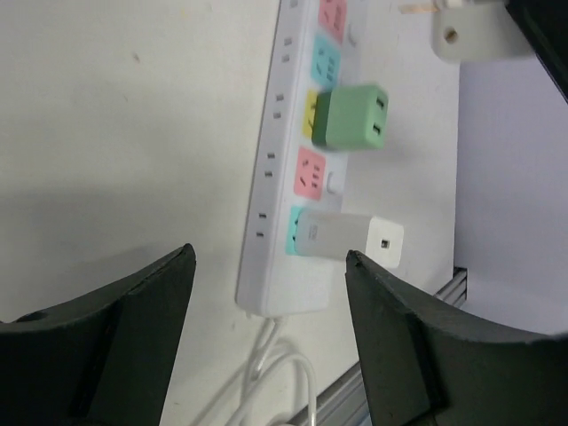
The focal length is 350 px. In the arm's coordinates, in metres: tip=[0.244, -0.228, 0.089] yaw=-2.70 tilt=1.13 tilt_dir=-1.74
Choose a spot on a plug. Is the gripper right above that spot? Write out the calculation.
Plug: pixel (326, 234)
Where the gripper would land: (165, 240)
Offset right in the picture ≈ 0.080 m
Offset up in the picture ≈ 0.002 m
Picture right, in the arm's axes = (cos(yaw), sin(yaw)) = (cos(-2.70), sin(-2.70)) = (-0.904, -0.427)
Picture up, in the arm's axes = (-sin(yaw), cos(yaw)) = (0.427, -0.904)
Move = offset right * picture right + offset up * picture up = 0.080 * (-0.904, -0.427) + 0.002 * (0.427, -0.904) = (-0.071, -0.036) m
New position = tip + move = (0.244, -0.228) + (-0.071, -0.036) = (0.173, -0.264) m
Length of the move = sqrt((-0.071)^2 + (-0.036)^2) = 0.080 m
Lined up (within 0.02 m)? 0.080 >= 0.02, so no
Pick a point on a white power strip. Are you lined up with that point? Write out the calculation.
White power strip: pixel (316, 52)
Where the gripper would land: (165, 240)
Offset right in the picture ≈ 0.099 m
Offset up in the picture ≈ 0.130 m
Picture right, in the arm's axes = (cos(yaw), sin(yaw)) = (cos(-2.70), sin(-2.70)) = (-0.904, -0.427)
Picture up, in the arm's axes = (-sin(yaw), cos(yaw)) = (0.427, -0.904)
Move = offset right * picture right + offset up * picture up = 0.099 * (-0.904, -0.427) + 0.130 * (0.427, -0.904) = (-0.034, -0.160) m
New position = tip + move = (0.244, -0.228) + (-0.034, -0.160) = (0.210, -0.388) m
Length of the move = sqrt((-0.034)^2 + (-0.160)^2) = 0.164 m
Lined up (within 0.02 m)? 0.164 >= 0.02, so no
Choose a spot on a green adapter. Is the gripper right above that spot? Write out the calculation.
Green adapter: pixel (350, 120)
Where the gripper would land: (165, 240)
Offset right in the picture ≈ 0.096 m
Offset up in the picture ≈ 0.076 m
Picture right, in the arm's axes = (cos(yaw), sin(yaw)) = (cos(-2.70), sin(-2.70)) = (-0.904, -0.427)
Picture up, in the arm's axes = (-sin(yaw), cos(yaw)) = (0.427, -0.904)
Move = offset right * picture right + offset up * picture up = 0.096 * (-0.904, -0.427) + 0.076 * (0.427, -0.904) = (-0.054, -0.110) m
New position = tip + move = (0.244, -0.228) + (-0.054, -0.110) = (0.190, -0.338) m
Length of the move = sqrt((-0.054)^2 + (-0.110)^2) = 0.123 m
Lined up (within 0.02 m)? 0.123 >= 0.02, so no
